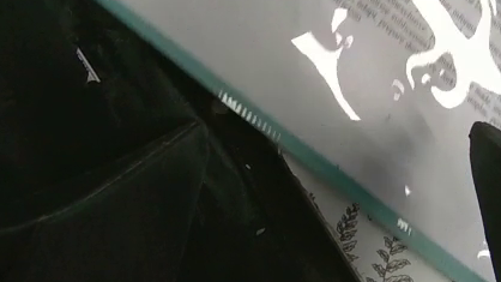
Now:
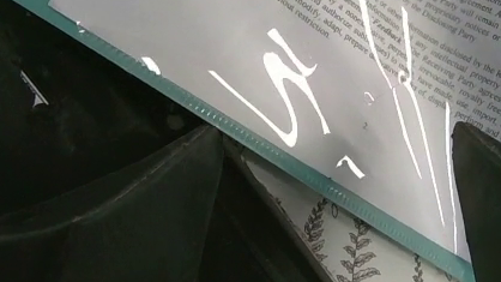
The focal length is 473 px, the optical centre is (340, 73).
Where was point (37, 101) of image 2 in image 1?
[90, 78]
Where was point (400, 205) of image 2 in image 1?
[443, 215]
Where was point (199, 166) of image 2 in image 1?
on the gripper
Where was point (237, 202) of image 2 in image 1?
[271, 192]
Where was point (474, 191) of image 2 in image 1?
on the gripper
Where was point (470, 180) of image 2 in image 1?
on the gripper
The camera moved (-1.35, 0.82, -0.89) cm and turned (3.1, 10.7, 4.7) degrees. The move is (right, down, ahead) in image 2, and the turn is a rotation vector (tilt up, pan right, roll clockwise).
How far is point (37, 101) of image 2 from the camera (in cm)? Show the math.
Match in image 1: (90, 78)
Lens distortion: small
Corrected for the turn = (90, 78) rotated by (-3.1, -10.7, -4.7) degrees = (-36, 133)
Shift in x = -36 − 37 = -73 px
Pixels from centre = -36 − 340 = -376 px
Depth = (focal length × move right − pixels from centre × move ahead) ÷ shift = (473 × (-1.35) − (-376) × (-0.89)) ÷ (-73) = (-638.55 − 334.64) ÷ (-73) = -973.19 ÷ (-73) = 13.3 cm
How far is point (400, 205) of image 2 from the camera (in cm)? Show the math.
Match in image 1: (443, 215)
Lens distortion: small
Corrected for the turn = (443, 215) rotated by (-3.1, -10.7, -4.7) degrees = (366, 234)
Shift in x = 366 − 400 = -34 px
Pixels from centre = 366 − 340 = 26 px
Depth = (focal length × move right − pixels from centre × move ahead) ÷ shift = (473 × (-1.35) − 26 × (-0.89)) ÷ (-34) = (-638.55 − (-23.14)) ÷ (-34) = -615.41 ÷ (-34) = 18.1 cm
